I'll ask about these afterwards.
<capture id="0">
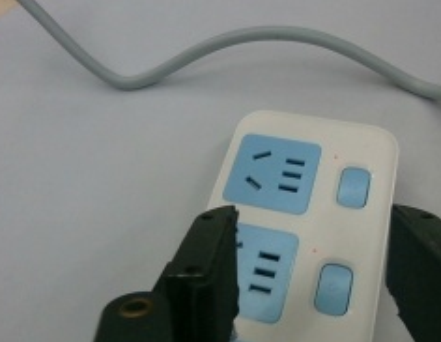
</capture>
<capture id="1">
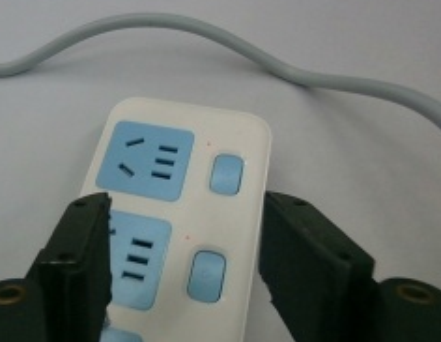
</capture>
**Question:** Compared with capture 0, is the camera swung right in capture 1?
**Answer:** Yes

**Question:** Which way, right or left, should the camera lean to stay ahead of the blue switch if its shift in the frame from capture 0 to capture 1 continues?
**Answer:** Left

